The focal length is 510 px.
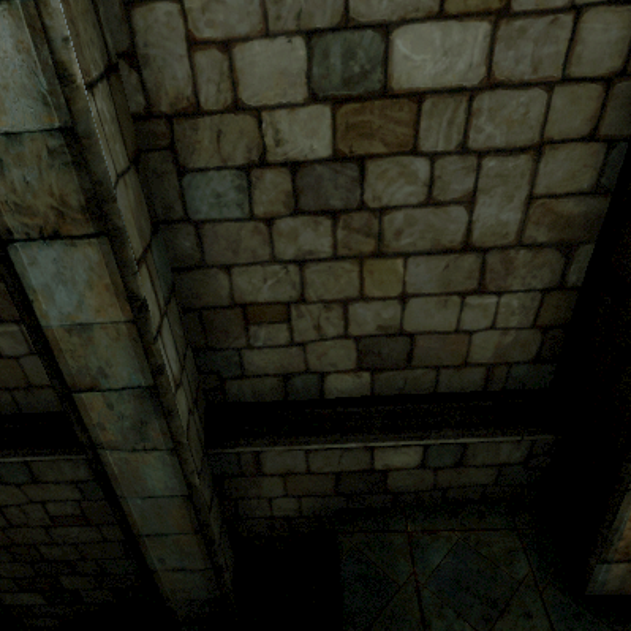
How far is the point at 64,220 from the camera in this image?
102 inches

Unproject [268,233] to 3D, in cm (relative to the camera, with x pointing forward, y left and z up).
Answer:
(352, 34, 57)

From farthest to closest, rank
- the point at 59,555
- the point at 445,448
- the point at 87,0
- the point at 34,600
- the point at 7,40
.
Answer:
1. the point at 34,600
2. the point at 59,555
3. the point at 445,448
4. the point at 87,0
5. the point at 7,40

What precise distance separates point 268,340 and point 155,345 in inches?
47.1

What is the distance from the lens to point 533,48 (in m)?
2.88

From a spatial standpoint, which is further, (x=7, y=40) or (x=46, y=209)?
(x=46, y=209)

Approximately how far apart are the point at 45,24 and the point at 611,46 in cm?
290

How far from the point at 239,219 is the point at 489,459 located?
3029 millimetres

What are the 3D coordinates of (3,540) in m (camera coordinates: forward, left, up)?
(5.21, 3.33, -2.40)

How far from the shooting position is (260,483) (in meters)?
4.69

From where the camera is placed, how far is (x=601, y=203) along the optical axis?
11.4 feet

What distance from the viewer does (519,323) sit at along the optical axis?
4.09 m

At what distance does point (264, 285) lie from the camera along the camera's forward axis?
3.78 meters

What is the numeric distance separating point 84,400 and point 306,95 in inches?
95.8

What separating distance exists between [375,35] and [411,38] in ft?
0.66

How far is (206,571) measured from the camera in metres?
4.63

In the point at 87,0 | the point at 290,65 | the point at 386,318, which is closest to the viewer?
the point at 87,0

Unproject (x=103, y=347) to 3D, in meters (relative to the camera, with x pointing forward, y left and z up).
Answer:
(3.08, 1.33, -0.20)

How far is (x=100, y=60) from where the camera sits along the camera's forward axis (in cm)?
259

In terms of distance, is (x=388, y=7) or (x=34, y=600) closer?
(x=388, y=7)

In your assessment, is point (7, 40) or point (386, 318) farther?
point (386, 318)

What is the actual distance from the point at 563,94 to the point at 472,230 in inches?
37.3

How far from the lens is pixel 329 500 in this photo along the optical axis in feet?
16.0
